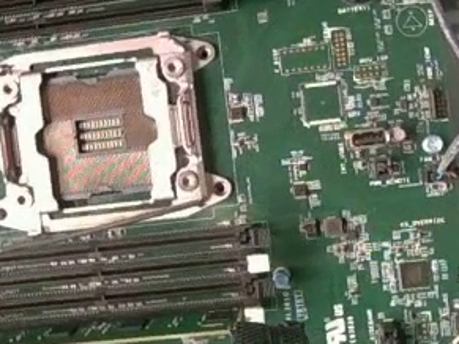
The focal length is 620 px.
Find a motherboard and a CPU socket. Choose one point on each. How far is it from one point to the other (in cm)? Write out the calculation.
Motherboard: at (76, 153), depth ~ 25.8 cm
CPU socket: at (98, 120), depth ~ 25.8 cm
Difference in the image plane ~ 1.7 cm
Depth difference = 25.8 - 25.8 = 0.0 cm
Straight-line distance = sqrt(difference in the image plane**2 + depth difference**2) = sqrt(1.7**2 + 0.0**2) = 1.7 cm
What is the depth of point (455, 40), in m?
0.232
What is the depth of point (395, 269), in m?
0.254
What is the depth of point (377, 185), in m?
0.253
